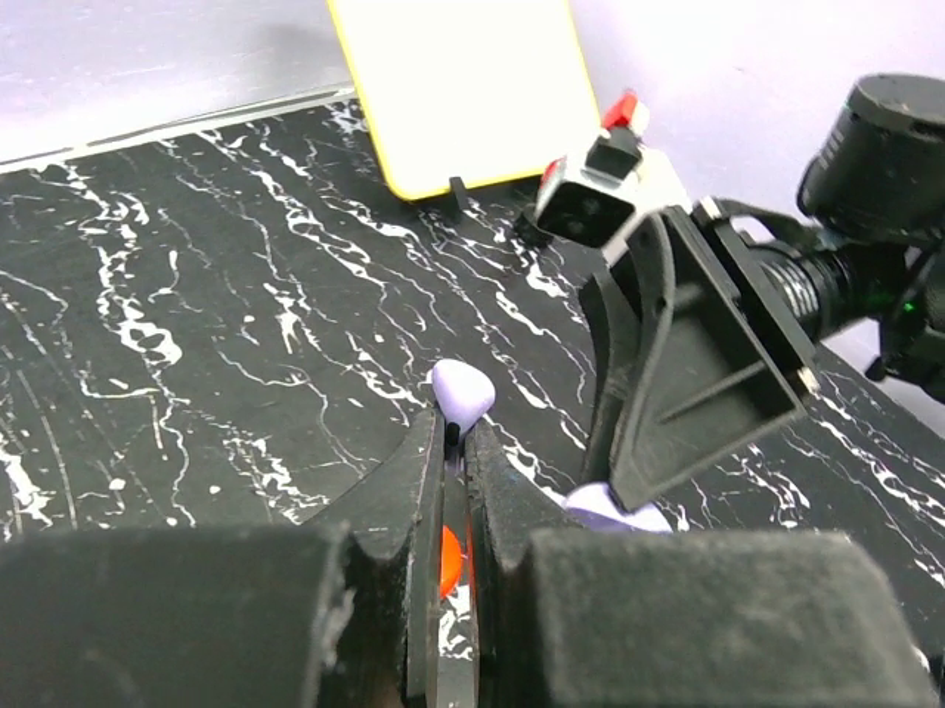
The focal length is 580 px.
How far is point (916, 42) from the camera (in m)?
0.50
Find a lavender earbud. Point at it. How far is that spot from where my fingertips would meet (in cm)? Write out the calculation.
Where the fingertips would meet: at (454, 431), depth ~ 14.9 cm
Lavender earbud: at (462, 396), depth ~ 13.4 cm
Forward = object depth - fingertip depth = 13.4 - 14.9 = -1.5 cm
Right of the fingertips ~ 0.2 cm
Down from the fingertips ~ -1.0 cm
Distance = sqrt(forward**2 + right**2 + down**2) = sqrt((-1.5)**2 + 0.2**2 + (-1.0)**2) = 1.8 cm
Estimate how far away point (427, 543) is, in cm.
7.9
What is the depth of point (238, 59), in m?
0.52
